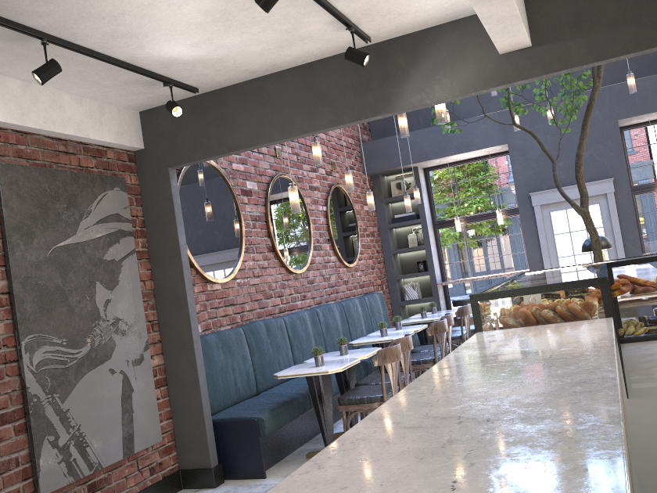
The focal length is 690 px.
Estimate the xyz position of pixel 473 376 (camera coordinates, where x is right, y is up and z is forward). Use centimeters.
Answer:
(37, -33, 176)

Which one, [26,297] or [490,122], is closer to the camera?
[26,297]

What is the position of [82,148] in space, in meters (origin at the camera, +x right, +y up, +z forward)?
(-1.78, 0.71, 4.97)

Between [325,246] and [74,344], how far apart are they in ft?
16.0

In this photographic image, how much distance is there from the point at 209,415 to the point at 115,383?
2.88 ft

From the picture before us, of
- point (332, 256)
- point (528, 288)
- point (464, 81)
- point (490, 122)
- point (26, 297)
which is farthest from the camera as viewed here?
point (490, 122)

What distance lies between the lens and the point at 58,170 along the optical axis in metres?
4.63

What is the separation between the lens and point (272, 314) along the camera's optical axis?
24.1ft

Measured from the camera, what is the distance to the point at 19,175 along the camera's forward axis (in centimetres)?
430

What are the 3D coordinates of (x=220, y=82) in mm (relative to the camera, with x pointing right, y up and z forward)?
(-795, 1211, 5099)

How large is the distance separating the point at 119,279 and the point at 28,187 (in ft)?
3.26

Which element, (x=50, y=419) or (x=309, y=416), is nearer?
(x=50, y=419)

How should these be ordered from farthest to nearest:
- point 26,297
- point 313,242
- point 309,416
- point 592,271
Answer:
point 313,242 → point 309,416 → point 26,297 → point 592,271

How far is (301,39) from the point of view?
447 cm

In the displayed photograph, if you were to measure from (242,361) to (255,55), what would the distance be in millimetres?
2829

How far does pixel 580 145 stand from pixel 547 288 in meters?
3.22

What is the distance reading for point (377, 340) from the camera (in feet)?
23.3

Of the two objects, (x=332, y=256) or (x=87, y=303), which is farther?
(x=332, y=256)

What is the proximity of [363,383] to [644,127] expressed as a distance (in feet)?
22.1

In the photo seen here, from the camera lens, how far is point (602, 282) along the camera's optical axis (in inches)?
102

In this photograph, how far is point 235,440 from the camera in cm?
543

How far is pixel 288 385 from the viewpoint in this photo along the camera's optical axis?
665 cm

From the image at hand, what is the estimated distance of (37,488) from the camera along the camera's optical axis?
4.07 metres
